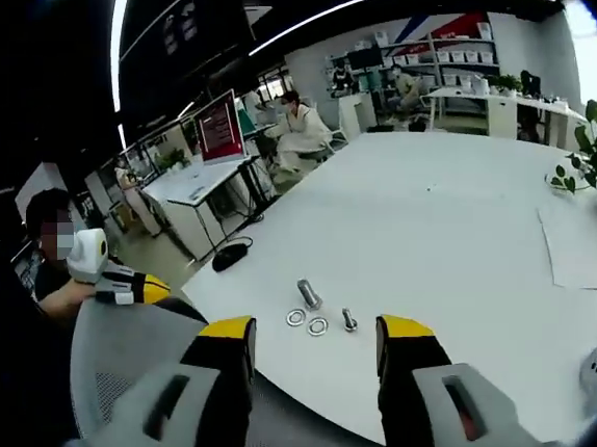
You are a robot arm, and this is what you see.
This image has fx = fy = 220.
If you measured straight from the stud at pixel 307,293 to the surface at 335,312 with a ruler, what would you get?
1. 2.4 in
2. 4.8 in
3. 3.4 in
1
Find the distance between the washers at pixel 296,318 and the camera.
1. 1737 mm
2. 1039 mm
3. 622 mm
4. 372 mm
4
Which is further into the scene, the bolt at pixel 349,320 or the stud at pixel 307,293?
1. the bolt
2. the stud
2
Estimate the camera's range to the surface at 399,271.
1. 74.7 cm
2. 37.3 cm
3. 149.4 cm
2
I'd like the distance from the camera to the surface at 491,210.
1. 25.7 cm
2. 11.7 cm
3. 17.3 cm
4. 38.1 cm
4
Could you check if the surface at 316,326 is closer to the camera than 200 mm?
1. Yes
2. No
2
